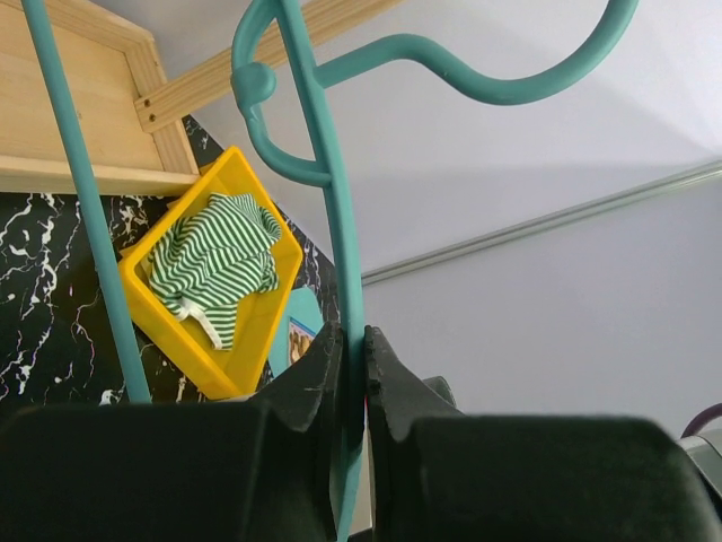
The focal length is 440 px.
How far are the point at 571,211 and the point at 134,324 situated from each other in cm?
95.7

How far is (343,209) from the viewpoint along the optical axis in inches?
4.83

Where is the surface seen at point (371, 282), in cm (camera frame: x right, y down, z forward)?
(2.5, 2.2, 122.2)

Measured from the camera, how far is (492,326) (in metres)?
1.02

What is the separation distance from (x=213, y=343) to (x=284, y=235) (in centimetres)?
28.4

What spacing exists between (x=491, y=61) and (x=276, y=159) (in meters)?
0.72

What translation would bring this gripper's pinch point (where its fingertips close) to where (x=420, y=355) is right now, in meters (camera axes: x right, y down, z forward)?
(0.141, 0.174, 0.912)

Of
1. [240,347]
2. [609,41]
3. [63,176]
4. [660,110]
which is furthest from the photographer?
[660,110]

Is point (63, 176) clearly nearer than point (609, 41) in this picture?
No

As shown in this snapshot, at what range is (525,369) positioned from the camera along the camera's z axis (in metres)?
0.95

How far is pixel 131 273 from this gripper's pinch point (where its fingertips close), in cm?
40.5

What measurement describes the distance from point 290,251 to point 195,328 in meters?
0.29

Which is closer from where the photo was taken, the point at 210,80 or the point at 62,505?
the point at 62,505

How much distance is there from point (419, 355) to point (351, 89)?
617mm

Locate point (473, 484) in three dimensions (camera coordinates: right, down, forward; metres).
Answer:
(0.008, 0.015, 0.031)

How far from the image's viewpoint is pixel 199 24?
0.64 metres

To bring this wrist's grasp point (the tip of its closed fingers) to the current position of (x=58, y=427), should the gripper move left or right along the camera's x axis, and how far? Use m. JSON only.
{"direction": "left", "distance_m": 0.022}

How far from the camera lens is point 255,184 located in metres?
0.79

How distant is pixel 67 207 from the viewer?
0.49m

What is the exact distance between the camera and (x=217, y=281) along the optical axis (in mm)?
604

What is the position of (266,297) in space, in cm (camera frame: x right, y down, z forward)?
(-16.8, 3.9, 77.0)

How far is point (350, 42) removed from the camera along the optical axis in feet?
2.24

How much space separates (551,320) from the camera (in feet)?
3.20

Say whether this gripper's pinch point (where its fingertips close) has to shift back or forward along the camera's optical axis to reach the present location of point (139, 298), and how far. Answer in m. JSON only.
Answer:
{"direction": "forward", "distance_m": 0.334}

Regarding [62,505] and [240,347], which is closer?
[62,505]

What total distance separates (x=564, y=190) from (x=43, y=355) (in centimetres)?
100.0

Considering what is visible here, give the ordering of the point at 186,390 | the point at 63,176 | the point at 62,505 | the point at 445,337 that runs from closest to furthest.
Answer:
1. the point at 62,505
2. the point at 63,176
3. the point at 186,390
4. the point at 445,337
